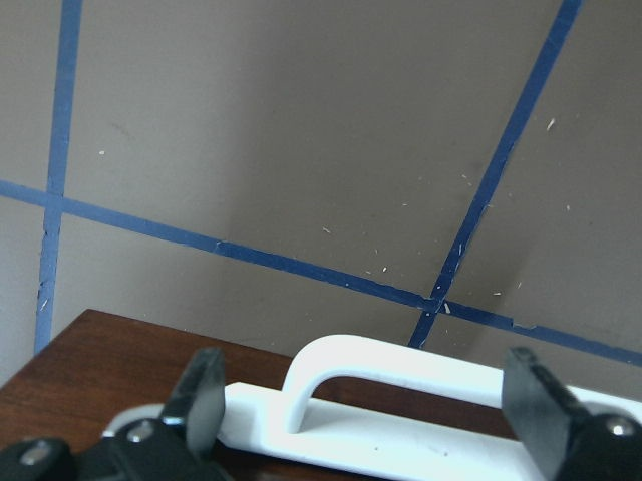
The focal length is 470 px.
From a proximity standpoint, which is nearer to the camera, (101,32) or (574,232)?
(101,32)

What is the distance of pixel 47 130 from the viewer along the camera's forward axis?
0.848ft

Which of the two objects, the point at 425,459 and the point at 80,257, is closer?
the point at 425,459

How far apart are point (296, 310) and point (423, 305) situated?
0.267 feet

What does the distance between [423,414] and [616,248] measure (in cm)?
17.3

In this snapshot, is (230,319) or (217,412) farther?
(230,319)

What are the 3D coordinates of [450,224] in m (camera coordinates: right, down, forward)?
(0.072, -0.008, 0.279)

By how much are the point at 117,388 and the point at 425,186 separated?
0.611 ft

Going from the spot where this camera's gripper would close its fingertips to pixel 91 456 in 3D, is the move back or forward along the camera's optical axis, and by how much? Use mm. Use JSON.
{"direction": "back", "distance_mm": 60}

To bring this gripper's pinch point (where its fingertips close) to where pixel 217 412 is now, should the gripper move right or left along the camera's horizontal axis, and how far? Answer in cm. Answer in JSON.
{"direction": "left", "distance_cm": 4.3}

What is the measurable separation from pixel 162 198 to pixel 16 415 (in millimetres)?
137

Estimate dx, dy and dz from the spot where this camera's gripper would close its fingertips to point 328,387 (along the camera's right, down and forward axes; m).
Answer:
(-0.012, 0.024, 0.040)

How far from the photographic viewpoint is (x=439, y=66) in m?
0.246

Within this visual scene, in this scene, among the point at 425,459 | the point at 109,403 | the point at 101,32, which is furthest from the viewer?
the point at 101,32

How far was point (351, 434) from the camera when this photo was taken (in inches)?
6.50

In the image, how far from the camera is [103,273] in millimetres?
291

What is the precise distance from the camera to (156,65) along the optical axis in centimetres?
24.6

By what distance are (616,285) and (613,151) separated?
0.086 meters

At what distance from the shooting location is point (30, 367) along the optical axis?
0.626ft

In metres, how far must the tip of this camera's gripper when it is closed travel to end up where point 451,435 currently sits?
0.045

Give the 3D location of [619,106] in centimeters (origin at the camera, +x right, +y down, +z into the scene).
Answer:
(15.7, -7.2, 25.3)

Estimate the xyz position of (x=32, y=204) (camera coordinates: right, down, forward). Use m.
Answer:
(-0.174, -0.020, 0.274)

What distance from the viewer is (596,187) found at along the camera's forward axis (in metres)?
0.270

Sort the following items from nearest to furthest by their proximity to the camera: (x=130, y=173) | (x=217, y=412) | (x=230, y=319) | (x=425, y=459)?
(x=217, y=412) < (x=425, y=459) < (x=130, y=173) < (x=230, y=319)

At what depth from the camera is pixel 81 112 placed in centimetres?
25.5

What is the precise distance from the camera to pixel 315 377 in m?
0.152

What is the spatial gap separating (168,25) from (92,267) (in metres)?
0.150
